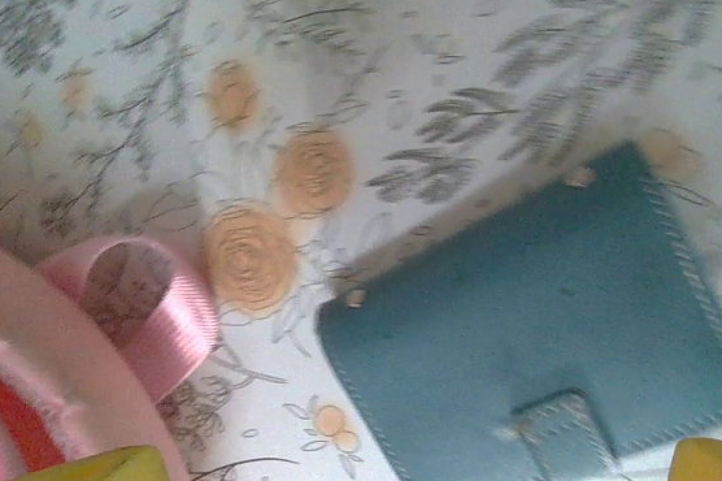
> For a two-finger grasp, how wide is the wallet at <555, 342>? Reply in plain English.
10.3cm wide.
